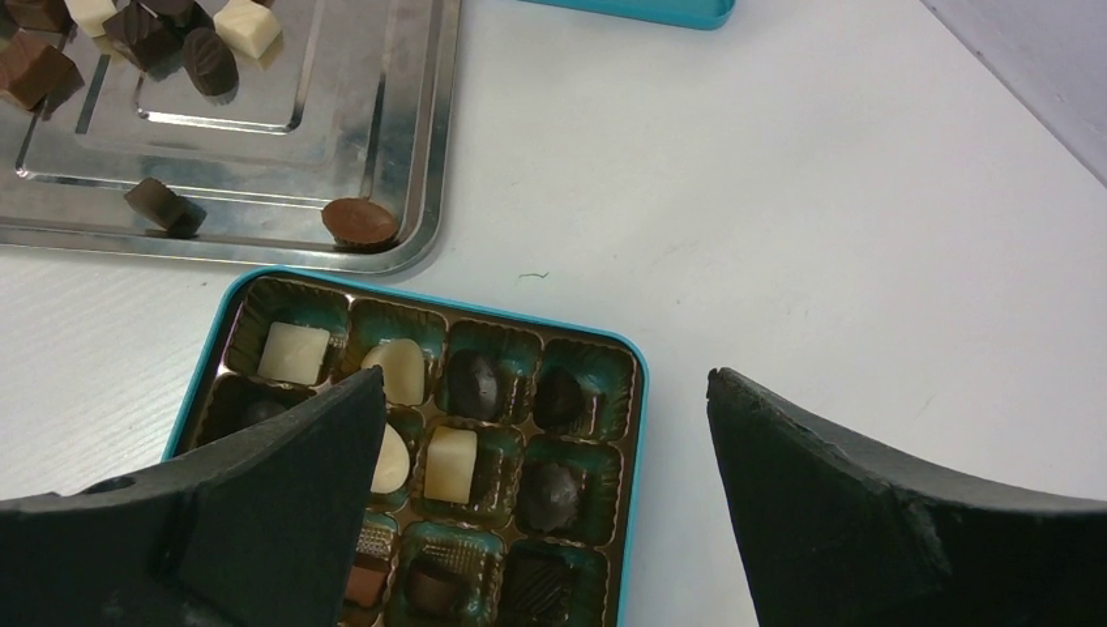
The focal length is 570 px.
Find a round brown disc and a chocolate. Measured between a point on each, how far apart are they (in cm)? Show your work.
Round brown disc: at (359, 221), depth ≈ 29.3 cm
Chocolate: at (209, 58), depth ≈ 30.9 cm
Gap across the image ≈ 12.9 cm
Depth gap = 30.9 − 29.3 = 1.6 cm
Distance = √(gap across the image² + depth gap²) = √(12.9² + 1.6²) = 13.0 cm
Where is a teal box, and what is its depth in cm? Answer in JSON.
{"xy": [505, 551], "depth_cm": 24.8}
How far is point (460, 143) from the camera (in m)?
0.335
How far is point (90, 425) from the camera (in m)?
0.258
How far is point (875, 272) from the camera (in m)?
0.354
